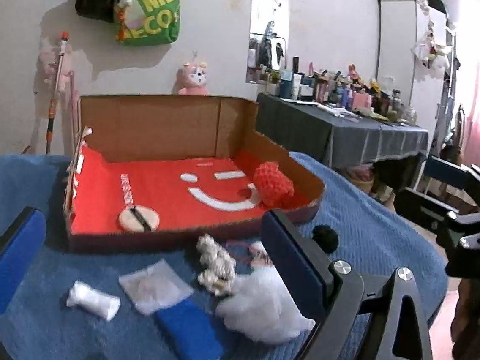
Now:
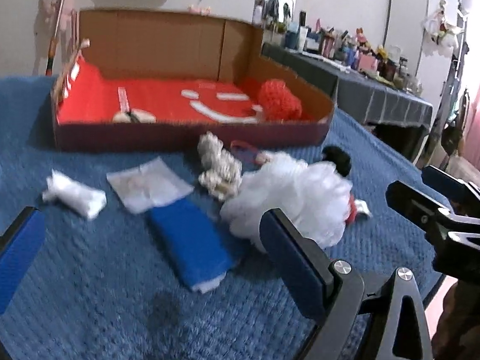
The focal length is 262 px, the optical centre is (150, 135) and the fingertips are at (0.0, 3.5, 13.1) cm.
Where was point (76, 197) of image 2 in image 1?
[96, 304]
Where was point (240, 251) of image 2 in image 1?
[232, 341]
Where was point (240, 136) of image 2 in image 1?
[234, 232]
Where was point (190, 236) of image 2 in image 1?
[191, 332]
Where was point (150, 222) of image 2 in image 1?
[158, 320]
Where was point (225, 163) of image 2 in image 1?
[220, 263]
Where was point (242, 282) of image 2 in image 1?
out of view
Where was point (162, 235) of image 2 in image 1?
[168, 331]
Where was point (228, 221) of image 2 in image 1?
[222, 317]
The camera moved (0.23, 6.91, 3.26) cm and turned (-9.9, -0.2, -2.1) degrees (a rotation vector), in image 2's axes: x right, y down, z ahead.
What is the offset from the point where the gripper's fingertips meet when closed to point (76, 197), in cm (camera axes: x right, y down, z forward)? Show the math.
In image 1: (96, 304)
Lens distortion: too large to triangulate
Depth: about 18.9 cm
Right of the camera: about -5.6 cm
Down from the camera: about 4.6 cm
From the fingertips = (right, down, depth) - fingertips = (-5.6, 4.6, 18.9) - (0.0, 3.5, 13.1) = (-5.6, 1.1, 5.8) cm
Is that point where the fingertips would close? no
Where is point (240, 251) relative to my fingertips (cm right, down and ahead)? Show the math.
In image 1: (232, 341)
Lens distortion: too large to triangulate
Depth: about 16.8 cm
Right of the camera: about 6.5 cm
Down from the camera: about 8.3 cm
From the fingertips = (right, down, depth) - fingertips = (6.5, 8.3, 16.8) - (0.0, 3.5, 13.1) = (6.5, 4.8, 3.7) cm
Is that point where the fingertips would close? no
